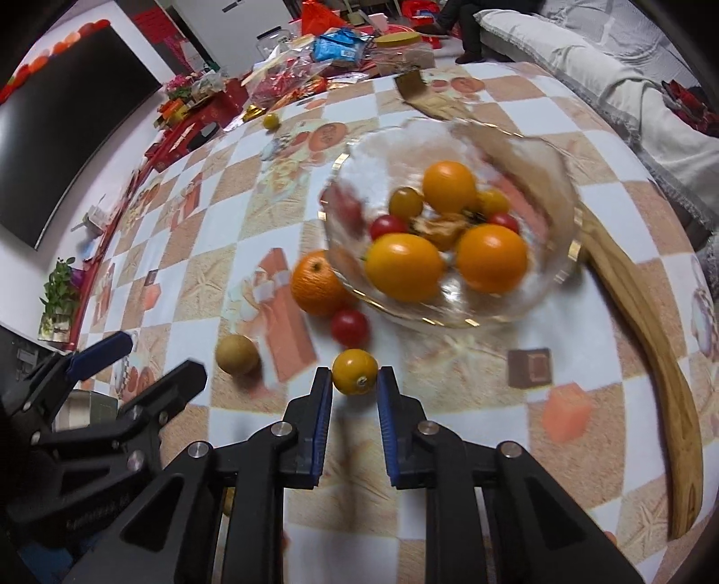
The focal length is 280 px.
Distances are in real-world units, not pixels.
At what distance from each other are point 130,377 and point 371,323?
0.25 metres

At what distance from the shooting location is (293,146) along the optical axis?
248 mm

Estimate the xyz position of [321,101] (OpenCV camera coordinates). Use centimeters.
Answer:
(-4.1, -26.4, 28.3)

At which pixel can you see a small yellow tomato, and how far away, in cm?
[355, 372], 12.0 cm

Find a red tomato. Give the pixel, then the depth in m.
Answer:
[351, 327], 0.134 m

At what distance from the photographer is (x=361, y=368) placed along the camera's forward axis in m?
0.12

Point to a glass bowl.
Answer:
(555, 180)

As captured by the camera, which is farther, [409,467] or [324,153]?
[324,153]

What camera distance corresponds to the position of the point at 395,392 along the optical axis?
0.324 feet

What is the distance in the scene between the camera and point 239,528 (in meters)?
0.04

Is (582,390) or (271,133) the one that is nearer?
(582,390)

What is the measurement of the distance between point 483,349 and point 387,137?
0.13 meters

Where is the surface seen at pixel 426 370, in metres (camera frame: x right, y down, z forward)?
(0.036, 0.031, 0.131)

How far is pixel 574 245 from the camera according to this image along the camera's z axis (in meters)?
0.08

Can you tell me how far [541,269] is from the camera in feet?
0.38

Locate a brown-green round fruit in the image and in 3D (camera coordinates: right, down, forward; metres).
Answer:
[237, 355], at (-0.066, 0.027, 0.146)

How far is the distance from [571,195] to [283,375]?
0.586ft

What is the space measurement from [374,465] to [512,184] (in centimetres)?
18.1

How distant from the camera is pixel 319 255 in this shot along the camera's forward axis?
144 millimetres

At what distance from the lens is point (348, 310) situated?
5.53 inches

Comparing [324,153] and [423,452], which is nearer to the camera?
[423,452]
